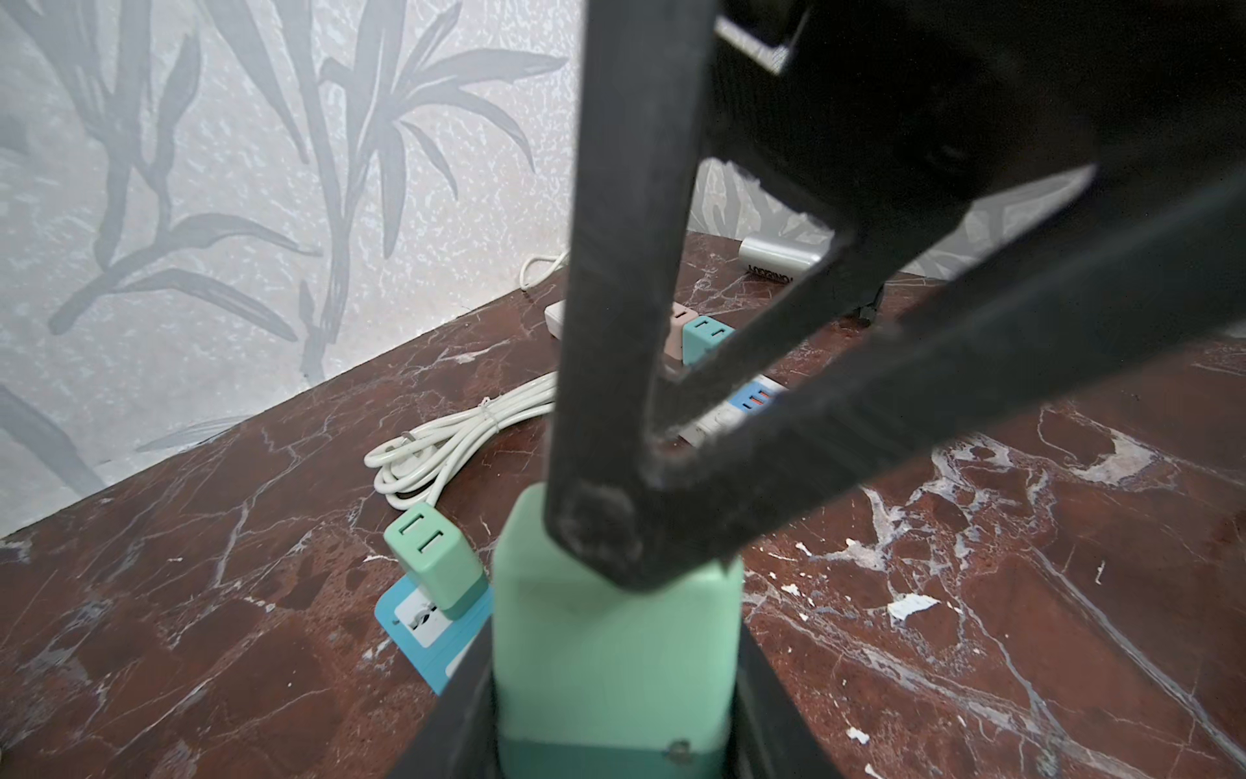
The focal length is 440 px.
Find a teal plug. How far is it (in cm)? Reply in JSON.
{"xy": [439, 561], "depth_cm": 21.1}
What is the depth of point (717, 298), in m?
0.539
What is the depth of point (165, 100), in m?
0.383
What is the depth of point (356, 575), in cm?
29.9
